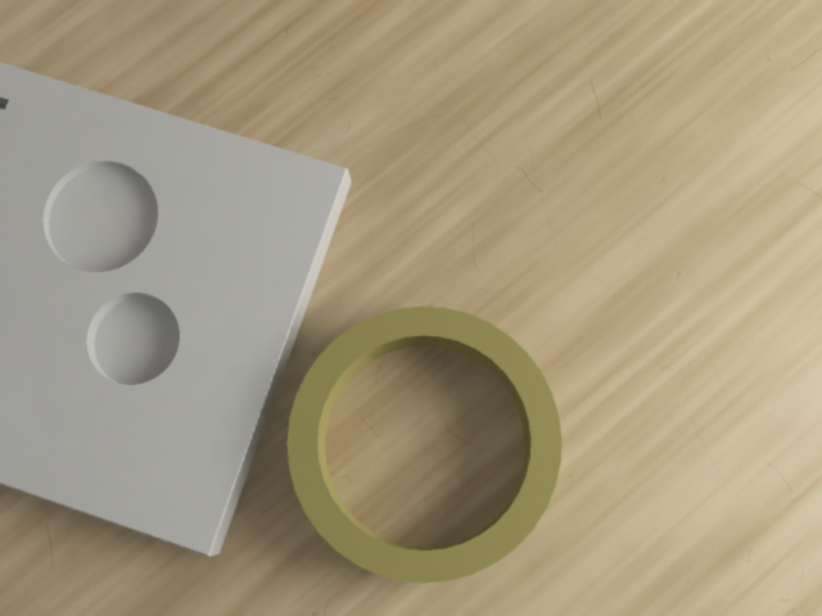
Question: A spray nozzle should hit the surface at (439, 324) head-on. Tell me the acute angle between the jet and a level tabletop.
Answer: 90 deg

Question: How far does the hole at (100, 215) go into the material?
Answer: 0.2 in

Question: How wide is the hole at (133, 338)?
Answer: 1.4 in

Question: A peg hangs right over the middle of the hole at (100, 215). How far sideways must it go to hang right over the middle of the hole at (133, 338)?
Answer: 2.0 in

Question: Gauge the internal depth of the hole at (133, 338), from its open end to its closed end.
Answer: 0.3 in

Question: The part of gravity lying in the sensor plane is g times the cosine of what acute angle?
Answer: 79 deg

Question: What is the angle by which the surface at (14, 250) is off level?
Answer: 0 deg

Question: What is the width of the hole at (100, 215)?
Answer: 1.8 in

